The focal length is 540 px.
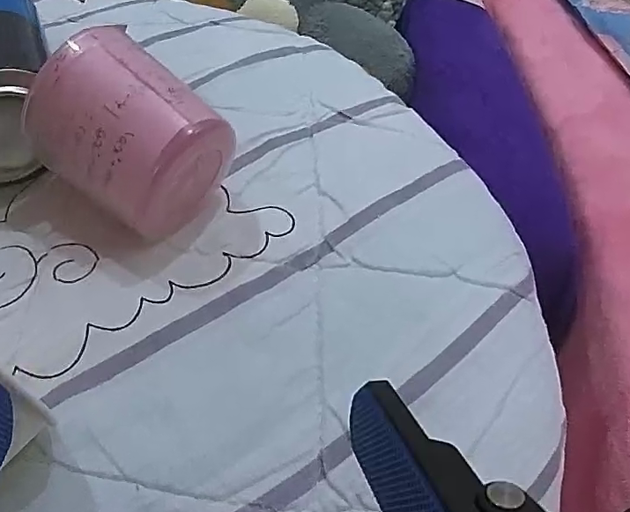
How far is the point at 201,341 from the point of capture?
0.599 feet

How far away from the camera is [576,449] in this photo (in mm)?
434

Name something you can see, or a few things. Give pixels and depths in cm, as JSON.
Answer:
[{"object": "round quilted cushion", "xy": [277, 350], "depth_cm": 18.5}, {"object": "pink cup", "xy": [128, 129], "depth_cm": 17.6}]

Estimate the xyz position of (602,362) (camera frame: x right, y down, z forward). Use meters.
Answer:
(0.268, 0.094, 0.442)

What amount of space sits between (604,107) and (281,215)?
0.630 metres

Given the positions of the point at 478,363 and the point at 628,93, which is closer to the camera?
the point at 478,363

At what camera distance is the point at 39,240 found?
7.88 inches

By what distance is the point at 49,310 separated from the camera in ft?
0.590

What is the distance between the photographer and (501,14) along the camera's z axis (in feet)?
2.706

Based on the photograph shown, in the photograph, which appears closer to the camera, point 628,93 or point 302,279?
point 302,279

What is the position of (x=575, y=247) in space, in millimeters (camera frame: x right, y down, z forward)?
(265, -8, 503)

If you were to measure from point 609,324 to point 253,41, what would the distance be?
0.392 metres

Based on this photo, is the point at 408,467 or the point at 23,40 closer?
the point at 408,467

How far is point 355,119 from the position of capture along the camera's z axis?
281 mm

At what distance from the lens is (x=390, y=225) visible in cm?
23.3

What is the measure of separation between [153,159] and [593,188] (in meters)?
0.527

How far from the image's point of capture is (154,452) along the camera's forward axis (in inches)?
6.05

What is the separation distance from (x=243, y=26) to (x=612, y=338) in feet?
1.331
